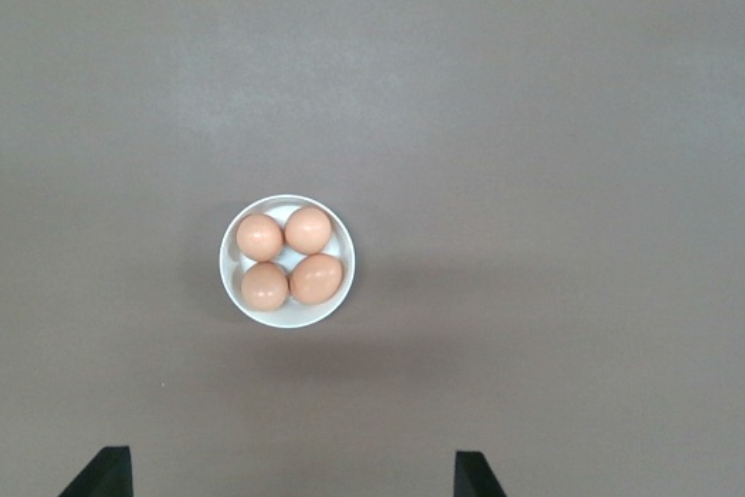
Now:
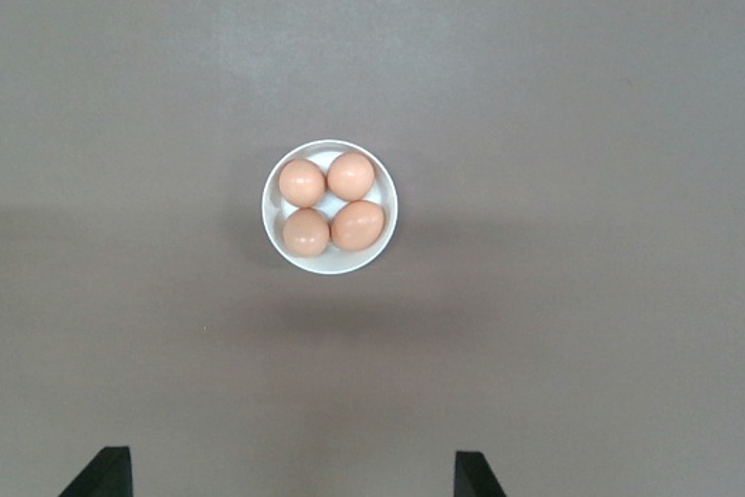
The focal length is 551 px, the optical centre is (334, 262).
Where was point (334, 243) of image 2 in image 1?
[293, 297]
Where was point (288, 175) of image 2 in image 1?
[246, 230]
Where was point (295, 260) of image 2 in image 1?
[254, 315]
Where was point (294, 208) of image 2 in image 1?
[252, 262]
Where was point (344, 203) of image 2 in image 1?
[302, 257]
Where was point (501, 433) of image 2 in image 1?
hidden
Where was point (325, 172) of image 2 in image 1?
[283, 226]
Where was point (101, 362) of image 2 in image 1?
[54, 423]
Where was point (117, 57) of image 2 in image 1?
[76, 115]
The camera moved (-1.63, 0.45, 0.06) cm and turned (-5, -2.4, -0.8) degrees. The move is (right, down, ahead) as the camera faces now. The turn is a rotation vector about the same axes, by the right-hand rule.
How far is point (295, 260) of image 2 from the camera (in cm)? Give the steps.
Same point in image 1: (254, 315)
Lens distortion: small
With the camera's turn undone = (254, 315) rotated by (5, 2.4, 0.8) degrees = (277, 266)
Shift in x = 277 − 295 = -18 px
Pixels from centre = 277 − 334 = -57 px
Depth = (focal length × move right − pixels from centre × move ahead) ÷ shift = (551 × (-1.63) − (-57) × 0.06) ÷ (-18) = (-898.13 − (-3.42)) ÷ (-18) = -894.71 ÷ (-18) = 49.7 cm
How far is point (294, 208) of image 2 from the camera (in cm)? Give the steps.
Same point in image 1: (252, 262)
Lens distortion: small
With the camera's turn undone = (252, 262) rotated by (5, 2.4, 0.8) degrees = (276, 213)
Shift in x = 276 − 294 = -18 px
Pixels from centre = 276 − 334 = -58 px
Depth = (focal length × move right − pixels from centre × move ahead) ÷ shift = (551 × (-1.63) − (-58) × 0.06) ÷ (-18) = (-898.13 − (-3.48)) ÷ (-18) = -894.65 ÷ (-18) = 49.7 cm
